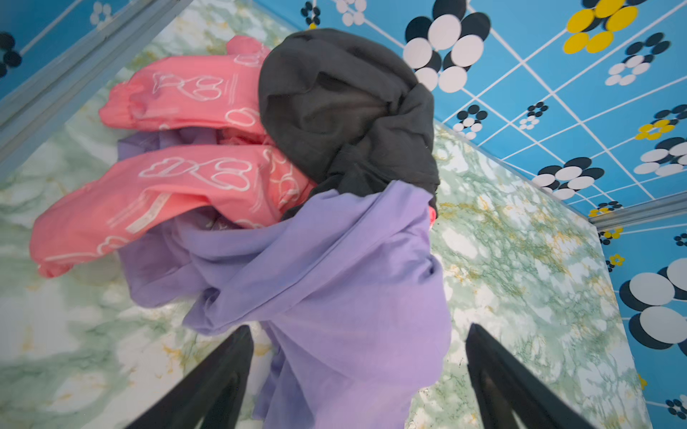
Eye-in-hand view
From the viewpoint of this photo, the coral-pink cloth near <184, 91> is twenty-four centimetres away.
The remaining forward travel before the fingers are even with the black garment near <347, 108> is twenty-three centimetres.
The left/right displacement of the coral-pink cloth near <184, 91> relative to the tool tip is seventeen centimetres left.
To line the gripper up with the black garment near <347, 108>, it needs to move one centimetre left.
